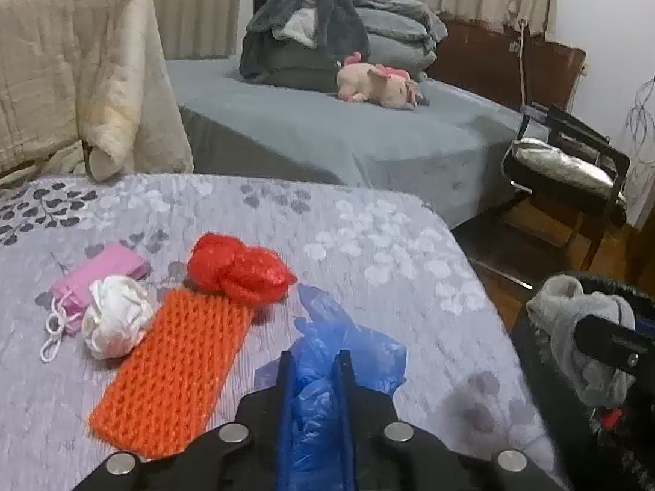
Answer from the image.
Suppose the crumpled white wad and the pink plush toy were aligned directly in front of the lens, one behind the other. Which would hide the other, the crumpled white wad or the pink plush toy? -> The crumpled white wad.
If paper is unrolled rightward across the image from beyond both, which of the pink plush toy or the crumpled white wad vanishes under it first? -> The crumpled white wad.
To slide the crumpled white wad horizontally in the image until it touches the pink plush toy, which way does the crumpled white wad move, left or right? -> Right.
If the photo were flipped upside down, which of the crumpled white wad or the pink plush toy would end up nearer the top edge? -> The crumpled white wad.
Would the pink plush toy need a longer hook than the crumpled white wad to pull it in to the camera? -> Yes.
